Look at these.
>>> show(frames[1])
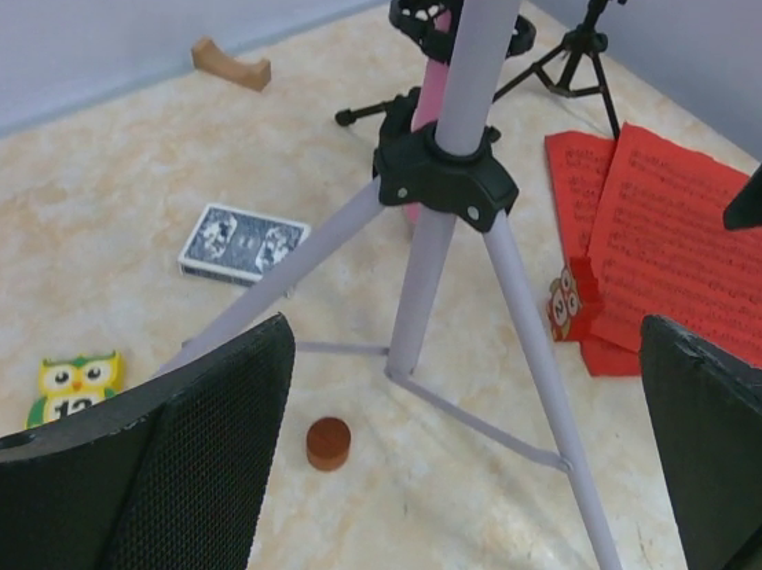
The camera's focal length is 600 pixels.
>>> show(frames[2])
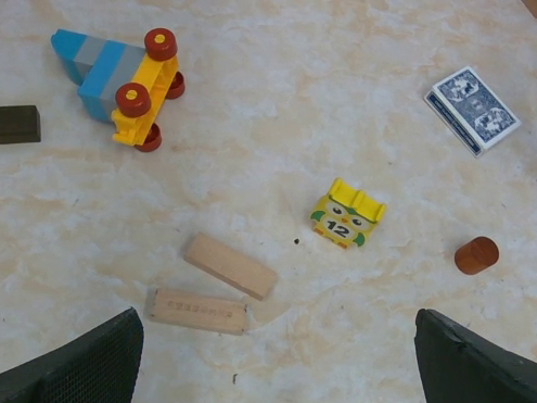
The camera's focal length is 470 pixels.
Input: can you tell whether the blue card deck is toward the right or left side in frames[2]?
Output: right
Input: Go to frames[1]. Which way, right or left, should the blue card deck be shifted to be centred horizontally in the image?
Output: right
